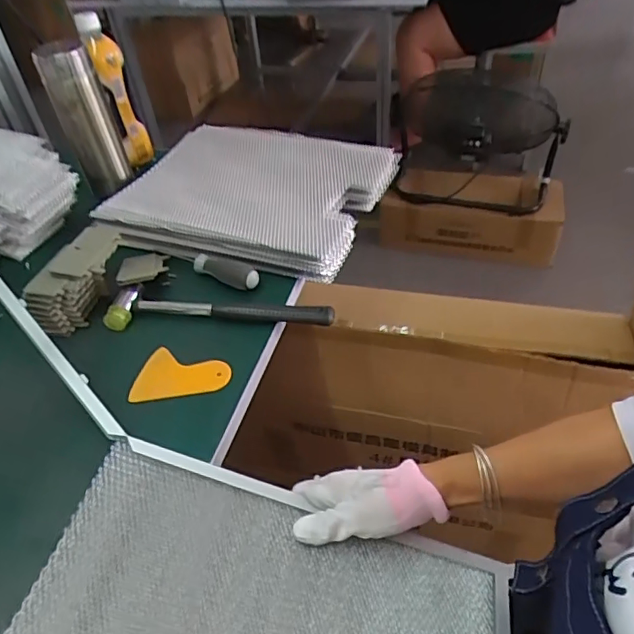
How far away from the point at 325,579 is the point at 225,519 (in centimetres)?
9.1

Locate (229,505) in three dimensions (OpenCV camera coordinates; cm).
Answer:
(-7.1, 15.4, 42.9)

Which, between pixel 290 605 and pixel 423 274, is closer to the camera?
pixel 290 605

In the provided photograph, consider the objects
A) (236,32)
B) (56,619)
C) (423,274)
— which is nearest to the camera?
(56,619)

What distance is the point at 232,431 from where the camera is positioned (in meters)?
0.49

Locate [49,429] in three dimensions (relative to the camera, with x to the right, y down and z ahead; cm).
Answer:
(-23.5, 9.9, 46.5)

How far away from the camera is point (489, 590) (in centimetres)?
42.4

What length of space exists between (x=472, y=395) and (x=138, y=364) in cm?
38.9

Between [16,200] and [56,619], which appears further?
[16,200]

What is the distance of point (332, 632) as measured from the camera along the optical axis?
38.5 cm

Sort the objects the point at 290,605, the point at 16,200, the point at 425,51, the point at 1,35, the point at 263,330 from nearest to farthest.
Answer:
the point at 290,605
the point at 263,330
the point at 16,200
the point at 1,35
the point at 425,51

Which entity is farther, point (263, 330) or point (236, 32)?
point (236, 32)

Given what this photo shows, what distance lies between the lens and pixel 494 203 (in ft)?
5.86

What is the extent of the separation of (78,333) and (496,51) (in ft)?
6.23

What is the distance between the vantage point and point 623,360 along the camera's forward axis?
0.69 meters

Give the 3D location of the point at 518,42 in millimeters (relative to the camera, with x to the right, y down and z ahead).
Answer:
(742, -1008, 1912)

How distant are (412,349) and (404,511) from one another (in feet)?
0.83

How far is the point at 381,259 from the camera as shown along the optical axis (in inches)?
72.68

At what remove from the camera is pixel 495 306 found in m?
0.81

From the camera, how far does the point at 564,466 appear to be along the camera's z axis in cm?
39.9

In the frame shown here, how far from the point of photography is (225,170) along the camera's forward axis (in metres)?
0.77

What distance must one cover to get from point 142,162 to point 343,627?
720 millimetres

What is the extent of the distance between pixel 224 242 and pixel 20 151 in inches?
10.53
